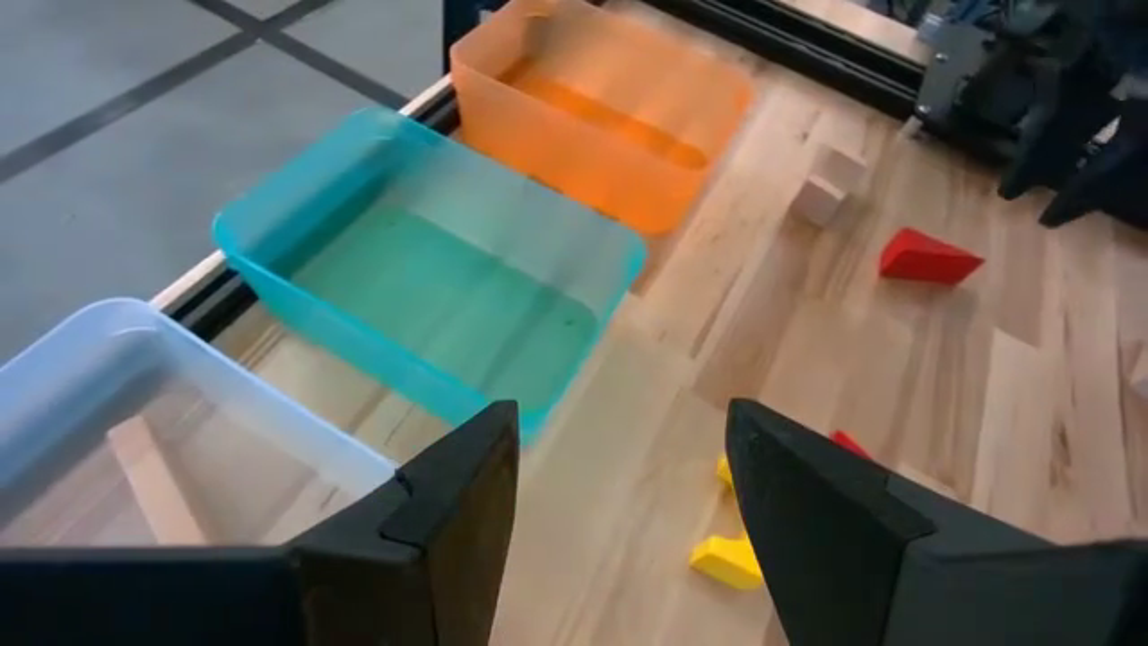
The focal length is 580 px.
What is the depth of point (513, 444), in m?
0.095
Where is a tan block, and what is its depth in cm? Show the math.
Position in the image: (153, 485)
Endpoints: (135, 497), (173, 477)
Apparent span = √((173 - 135)² + (497 - 477)²) = 43 px
Physical span ≈ 1.7 cm
Distance = focal length × physical span / apparent span = 580 × 1.7 / 43 = 22.9 cm
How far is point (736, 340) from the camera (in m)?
0.364
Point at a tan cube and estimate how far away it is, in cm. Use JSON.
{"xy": [824, 189], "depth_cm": 41.5}
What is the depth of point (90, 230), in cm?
129.1
